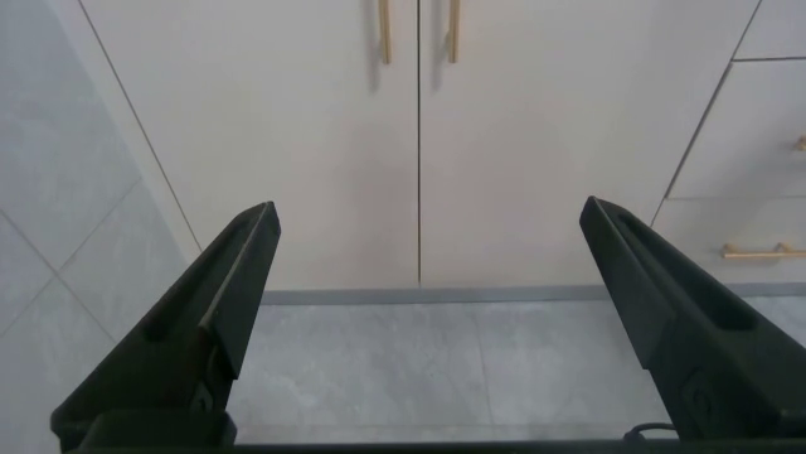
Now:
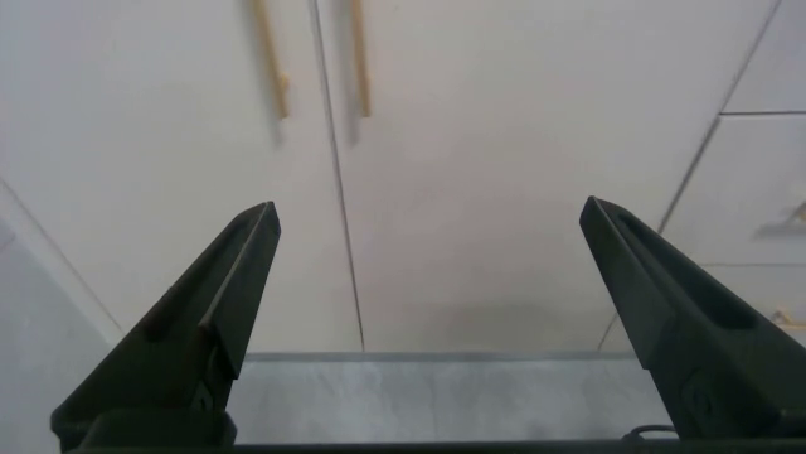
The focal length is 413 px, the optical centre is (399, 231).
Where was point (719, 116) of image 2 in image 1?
[732, 62]
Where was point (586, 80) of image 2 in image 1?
[627, 31]
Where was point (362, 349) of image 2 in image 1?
[418, 286]
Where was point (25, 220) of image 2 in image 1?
[155, 159]
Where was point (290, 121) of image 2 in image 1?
[391, 68]
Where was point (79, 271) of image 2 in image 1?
[188, 208]
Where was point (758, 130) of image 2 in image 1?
[762, 74]
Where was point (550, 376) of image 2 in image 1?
[579, 313]
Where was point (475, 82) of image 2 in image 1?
[541, 34]
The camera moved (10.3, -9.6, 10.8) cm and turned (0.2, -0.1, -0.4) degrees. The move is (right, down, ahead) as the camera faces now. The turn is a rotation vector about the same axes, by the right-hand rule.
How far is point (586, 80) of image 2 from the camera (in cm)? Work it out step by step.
Same point in image 1: (627, 31)
Lens distortion: small
Without the rotation = (627, 31) rotated by (-0.2, 0.1, 0.4) degrees = (629, 34)
Shift in y = 34 − 80 = -46 px
Pixels from centre = 34 − 231 = -197 px
Depth = (focal length × move down − pixels from centre × move ahead) ÷ shift = (413 × (-9.6) − (-197) × 10.8) ÷ (-46) = (-3964.8 − (-2127.6)) ÷ (-46) = -1837.2 ÷ (-46) = 39.9 cm
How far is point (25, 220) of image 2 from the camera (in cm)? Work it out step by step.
Same point in image 1: (155, 159)
Lens distortion: small
Without the rotation = (155, 159) rotated by (-0.2, 0.1, 0.4) degrees = (157, 159)
Shift in x = 157 − 25 = 132 px
Pixels from centre = 157 − 399 = -242 px
Depth = (focal length × move right − pixels from centre × move ahead) ÷ shift = (413 × 10.3 − (-242) × 10.8) ÷ 132 = (4253.9 − (-2613.6)) ÷ 132 = 6867.5 ÷ 132 = 52.0 cm
